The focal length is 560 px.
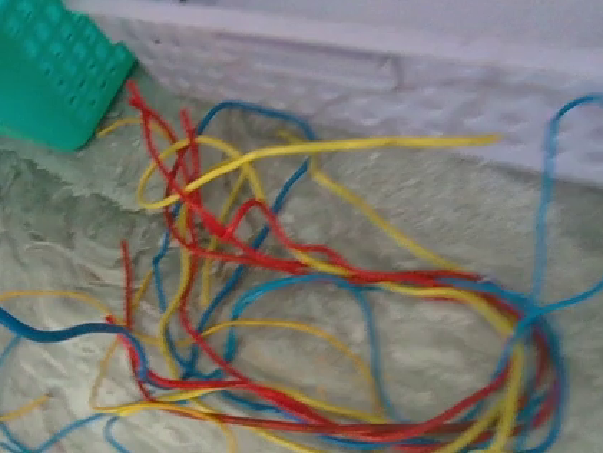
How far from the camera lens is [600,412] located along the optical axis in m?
0.193

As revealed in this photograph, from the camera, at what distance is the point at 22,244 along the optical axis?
308 mm

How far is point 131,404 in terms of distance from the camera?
9.39 inches

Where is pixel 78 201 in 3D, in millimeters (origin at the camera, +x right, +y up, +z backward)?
(-127, 14, -309)

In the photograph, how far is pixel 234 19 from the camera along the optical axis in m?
0.209

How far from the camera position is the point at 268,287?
0.245m

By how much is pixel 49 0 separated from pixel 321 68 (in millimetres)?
138

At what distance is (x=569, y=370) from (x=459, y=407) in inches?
1.74

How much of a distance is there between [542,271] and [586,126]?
0.059m

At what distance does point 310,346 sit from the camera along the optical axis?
233mm

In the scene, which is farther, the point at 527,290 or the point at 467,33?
the point at 467,33

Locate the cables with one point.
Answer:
(335, 341)

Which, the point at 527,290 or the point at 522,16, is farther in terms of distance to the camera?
the point at 522,16

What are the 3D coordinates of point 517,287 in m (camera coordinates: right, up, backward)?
(0.082, -0.024, -0.220)

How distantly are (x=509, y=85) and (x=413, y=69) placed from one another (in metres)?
0.031

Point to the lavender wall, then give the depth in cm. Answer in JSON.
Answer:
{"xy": [393, 62], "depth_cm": 19.3}

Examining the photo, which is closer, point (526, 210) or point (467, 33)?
point (526, 210)

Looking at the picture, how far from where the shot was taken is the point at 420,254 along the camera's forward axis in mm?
235

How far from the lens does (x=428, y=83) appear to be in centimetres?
19.7
